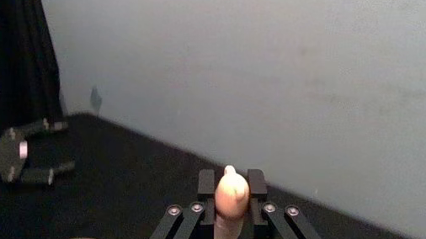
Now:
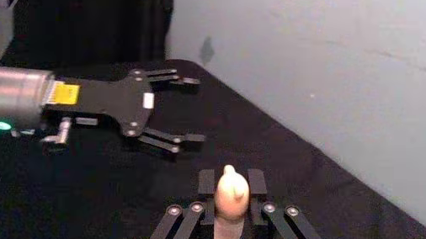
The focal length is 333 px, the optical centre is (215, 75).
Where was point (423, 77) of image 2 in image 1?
[235, 77]
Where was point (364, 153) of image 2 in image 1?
[223, 144]
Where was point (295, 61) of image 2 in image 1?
[159, 88]
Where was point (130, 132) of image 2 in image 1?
[10, 177]
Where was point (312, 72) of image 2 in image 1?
[173, 94]
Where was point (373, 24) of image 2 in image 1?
[197, 48]
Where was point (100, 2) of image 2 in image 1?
out of view
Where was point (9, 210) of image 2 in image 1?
out of view
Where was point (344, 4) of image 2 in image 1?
[177, 37]
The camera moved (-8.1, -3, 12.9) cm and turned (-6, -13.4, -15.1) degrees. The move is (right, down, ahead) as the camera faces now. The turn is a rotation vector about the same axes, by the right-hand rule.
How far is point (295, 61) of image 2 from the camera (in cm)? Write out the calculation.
Same point in image 1: (159, 88)
Lens distortion: small
Corrected for the turn = (159, 88) rotated by (6, 13.4, 15.1) degrees = (240, 49)
Parallax in x = 240 - 295 = -55 px
Pixels from centre = 240 - 215 = 25 px
Depth = (focal length * move right - pixels from centre * move ahead) / parallax = (333 * (-8.1) - 25 * 12.9) / (-55) = (-2697.3 - 322.5) / (-55) = -3019.8 / (-55) = 54.9 cm
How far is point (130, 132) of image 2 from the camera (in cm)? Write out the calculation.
Same point in image 1: (10, 177)
Lens distortion: small
Corrected for the turn = (10, 177) rotated by (6, 13.4, 15.1) degrees = (95, 91)
Parallax in y = 91 - 132 = -41 px
Pixels from centre = 91 - 75 = 16 px
Depth = (focal length * move down - pixels from centre * move ahead) / parallax = (333 * (-3) - 16 * 12.9) / (-41) = (-999 - 206.4) / (-41) = -1205.4 / (-41) = 29.4 cm
